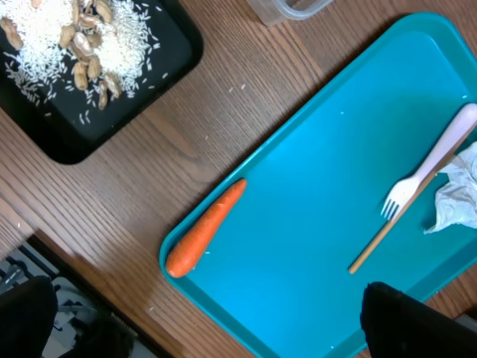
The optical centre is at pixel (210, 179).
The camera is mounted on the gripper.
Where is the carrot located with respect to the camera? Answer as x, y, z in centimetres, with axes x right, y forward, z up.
(-2.8, 36.0, -8.3)
